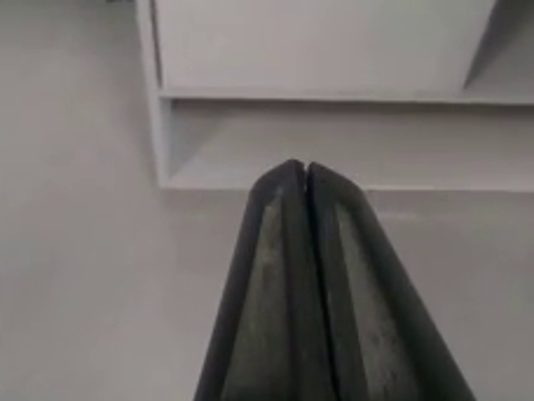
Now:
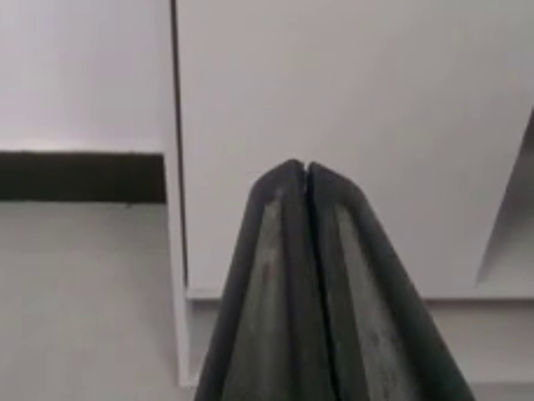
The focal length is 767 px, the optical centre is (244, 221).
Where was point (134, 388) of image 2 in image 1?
[109, 189]
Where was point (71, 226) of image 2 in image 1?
[45, 24]
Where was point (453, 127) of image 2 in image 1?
out of view
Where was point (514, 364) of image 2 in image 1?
[497, 173]
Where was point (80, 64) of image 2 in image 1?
out of view
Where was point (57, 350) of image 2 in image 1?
[31, 151]
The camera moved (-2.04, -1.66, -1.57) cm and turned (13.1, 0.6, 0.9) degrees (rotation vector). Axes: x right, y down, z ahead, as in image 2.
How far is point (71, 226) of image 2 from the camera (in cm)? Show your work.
Match in image 1: (45, 24)
Lens distortion: small
Corrected for the turn = (45, 24) rotated by (-13.1, -0.6, -0.9) degrees = (41, 206)
Parallax in x = 41 − 71 = -30 px
Pixels from centre = 41 − 244 = -203 px
Depth = (focal length × move right − pixels from centre × move ahead) / parallax = (767 × (-2.04) − (-203) × (-1.57)) / (-30) = (-1564.68 − 318.71) / (-30) = -1883.39 / (-30) = 62.8 cm
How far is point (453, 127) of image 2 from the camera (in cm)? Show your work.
Match in image 1: out of view, so can't triangulate
Estimated depth ≈ 38.9 cm
